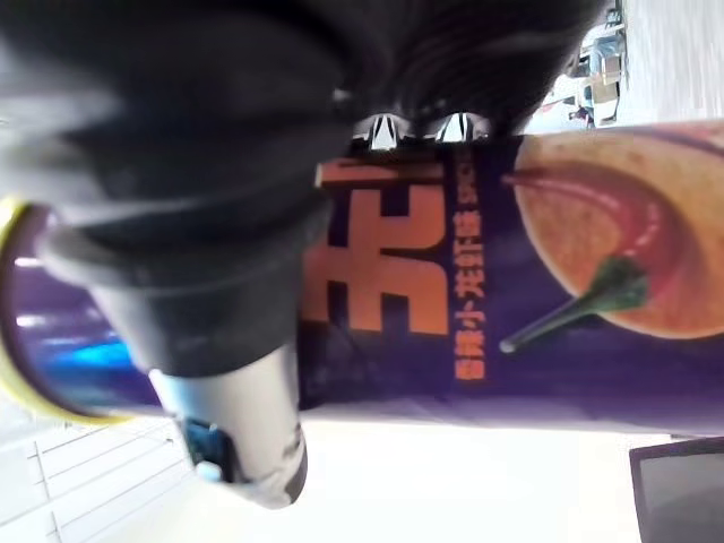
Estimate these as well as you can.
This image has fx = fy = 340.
Does the point at 505,114 fall at a range of less than 200 mm from the camera?
[A] No
[B] Yes
[B]
Does the point at 550,58 fall at a range of less than 40 mm from the camera?
[A] Yes
[B] No
[B]
Does the point at 425,248 fall at a range of less than 60 mm from the camera?
[A] Yes
[B] No
[B]
Does the point at 379,370 fall at a range of less than 100 mm from the camera?
[A] No
[B] Yes
[B]
Does the point at 77,411 fall at a range of less than 50 mm from the camera?
[A] No
[B] Yes
[A]
Does the point at 77,367 fall at a range of less than 60 mm from the camera?
[A] Yes
[B] No
[B]
What is the direct line distance between the point at 550,58 and the point at 379,370?
[A] 77 mm
[B] 137 mm
[C] 245 mm
[A]
